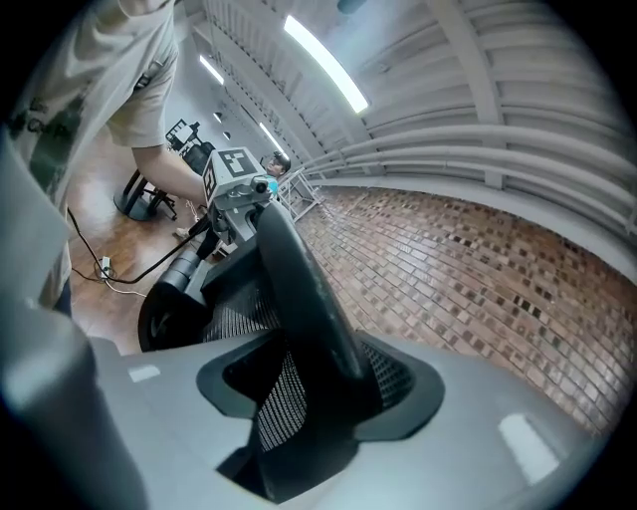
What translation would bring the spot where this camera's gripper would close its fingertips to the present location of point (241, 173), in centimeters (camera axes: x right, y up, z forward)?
(-11.2, 17.7, 8.9)

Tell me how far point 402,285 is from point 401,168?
64.87 inches

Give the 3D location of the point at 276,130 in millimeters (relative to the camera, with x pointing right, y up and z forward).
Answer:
(-1403, 3990, 3884)

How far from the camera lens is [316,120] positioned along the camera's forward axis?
2.340m

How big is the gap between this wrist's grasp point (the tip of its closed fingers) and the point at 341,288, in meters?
1.007

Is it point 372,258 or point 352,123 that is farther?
point 352,123

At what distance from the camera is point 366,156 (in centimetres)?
168.4

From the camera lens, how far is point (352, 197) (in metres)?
1.935

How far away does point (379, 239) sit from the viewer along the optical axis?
1173 mm

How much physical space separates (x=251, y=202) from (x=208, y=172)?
0.275 ft

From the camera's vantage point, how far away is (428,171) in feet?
4.362

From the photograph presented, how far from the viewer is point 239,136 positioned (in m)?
4.481

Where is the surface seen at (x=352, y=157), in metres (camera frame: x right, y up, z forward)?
(0.478, 1.430, 1.939)

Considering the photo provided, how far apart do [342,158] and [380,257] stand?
1.890 metres

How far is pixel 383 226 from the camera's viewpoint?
124.0cm

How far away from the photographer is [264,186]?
0.224 m

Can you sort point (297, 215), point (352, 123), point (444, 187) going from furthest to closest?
1. point (297, 215)
2. point (352, 123)
3. point (444, 187)

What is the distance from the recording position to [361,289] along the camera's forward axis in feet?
3.213

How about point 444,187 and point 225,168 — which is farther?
point 444,187

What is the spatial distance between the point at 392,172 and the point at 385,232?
1.192 metres

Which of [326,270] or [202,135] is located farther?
[202,135]

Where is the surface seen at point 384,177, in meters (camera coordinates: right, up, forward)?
(0.869, 1.051, 1.798)

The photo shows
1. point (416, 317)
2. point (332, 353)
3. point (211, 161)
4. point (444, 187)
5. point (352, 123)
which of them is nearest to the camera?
point (332, 353)

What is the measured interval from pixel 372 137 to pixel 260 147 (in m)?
4.776

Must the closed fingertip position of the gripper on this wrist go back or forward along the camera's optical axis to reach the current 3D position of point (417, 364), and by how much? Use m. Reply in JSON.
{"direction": "back", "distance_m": 0.055}

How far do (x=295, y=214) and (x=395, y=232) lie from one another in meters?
1.788

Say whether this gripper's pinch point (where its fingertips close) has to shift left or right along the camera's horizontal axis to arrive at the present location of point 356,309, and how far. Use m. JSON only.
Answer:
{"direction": "right", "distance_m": 0.239}
